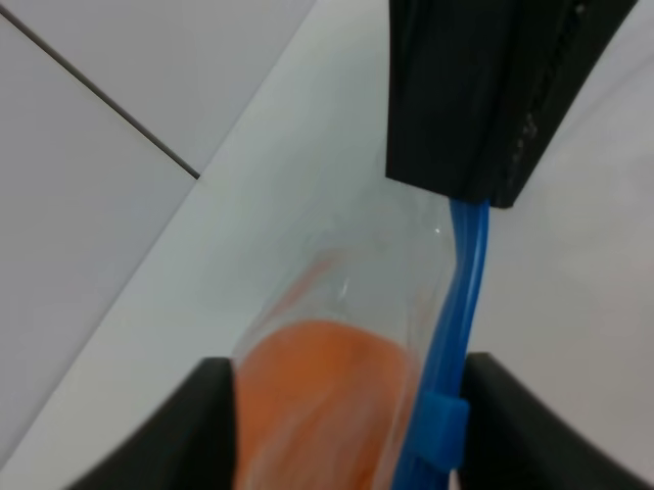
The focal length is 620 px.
The range from the camera to the bag @ (357,296) is 34.9 centimeters.
Of pixel (325,89) and pixel (539,322), the lower depth value goes to pixel (539,322).
Pixel (9,143) has a depth from the camera of 41.1 centimeters.
Pixel (635,252) lies at roughly 25.8 centimeters from the camera.
